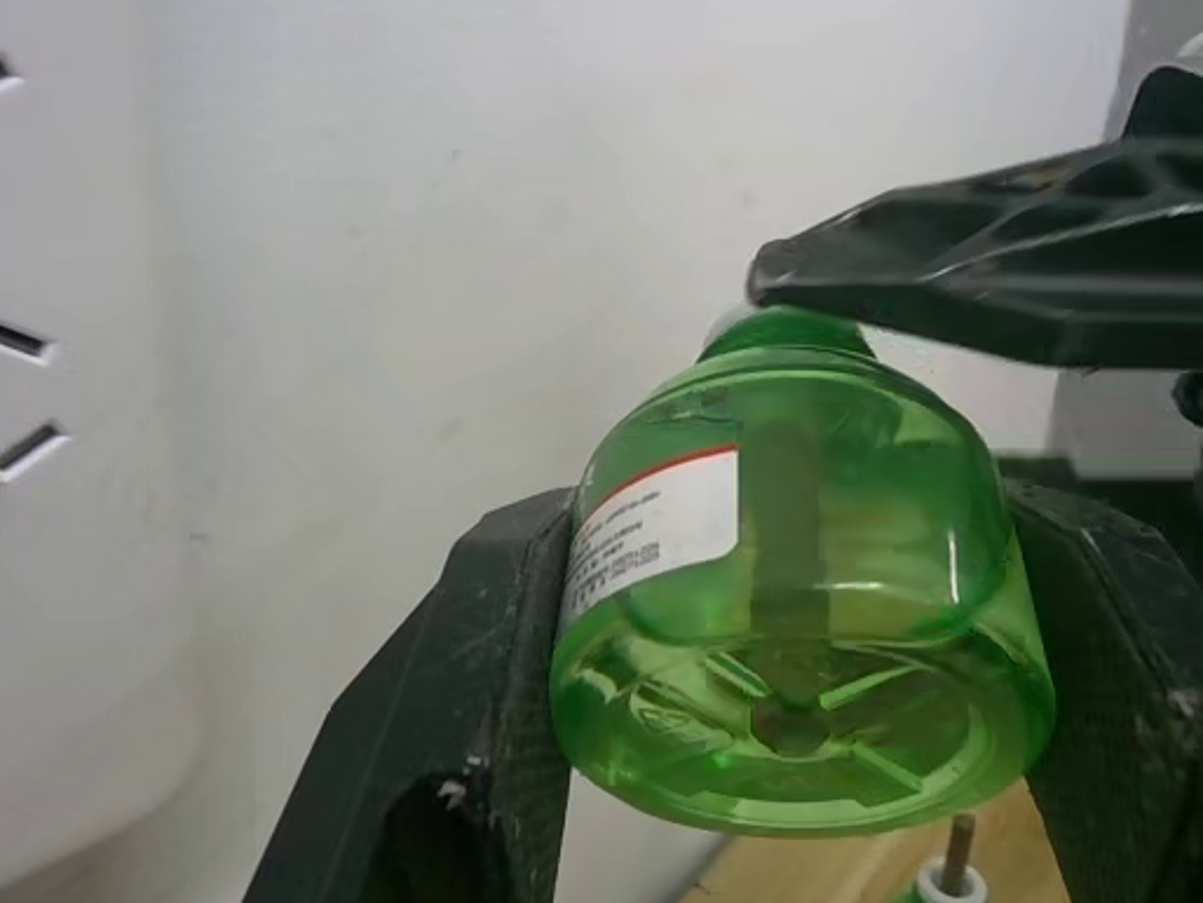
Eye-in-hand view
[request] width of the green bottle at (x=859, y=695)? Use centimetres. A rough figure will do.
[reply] The physical width of the green bottle at (x=859, y=695) comes out to 4 cm.
